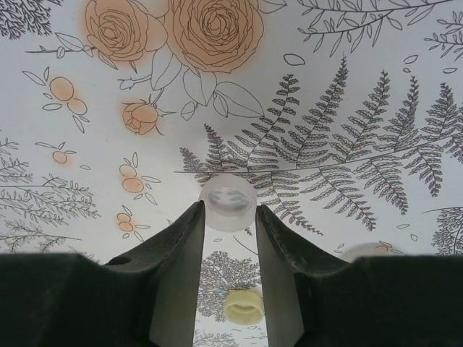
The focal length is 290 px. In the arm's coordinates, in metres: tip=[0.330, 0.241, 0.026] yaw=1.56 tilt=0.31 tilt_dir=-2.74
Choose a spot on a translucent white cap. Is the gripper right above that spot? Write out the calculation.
Translucent white cap: at (228, 203)
Spot straight below the gripper: (232, 194)
Error right in the image ≈ -0.003 m
Error up in the image ≈ -0.006 m
Image right, in the arm's axes = (cos(yaw), sin(yaw)) = (cos(1.56), sin(1.56)) = (0.011, 1.000)
Image up, in the arm's axes = (-sin(yaw), cos(yaw)) = (-1.000, 0.011)
Move = error right × image right + error up × image up = -0.003 × (0.011, 1.000) + (-0.006) × (-1.000, 0.011) = (0.006, -0.003) m
Goal = tip + move = (0.330, 0.241) + (0.006, -0.003) = (0.336, 0.238) m
Length of the move = √(0.006² + (-0.003)²) = 0.007 m
Lined up (within 0.02 m)? 0.007 < 0.02, so yes
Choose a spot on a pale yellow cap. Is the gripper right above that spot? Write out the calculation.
Pale yellow cap: at (241, 305)
Spot straight below the gripper: (232, 194)
Error right in the image ≈ 0.007 m
Error up in the image ≈ -0.107 m
Image right, in the arm's axes = (cos(yaw), sin(yaw)) = (cos(1.56), sin(1.56)) = (0.011, 1.000)
Image up, in the arm's axes = (-sin(yaw), cos(yaw)) = (-1.000, 0.011)
Move = error right × image right + error up × image up = 0.007 × (0.011, 1.000) + (-0.107) × (-1.000, 0.011) = (0.107, 0.006) m
Goal = tip + move = (0.330, 0.241) + (0.107, 0.006) = (0.437, 0.247) m
Length of the move = √(0.107² + 0.006²) = 0.107 m
Lined up (within 0.02 m)? 0.107 ≥ 0.02, so no
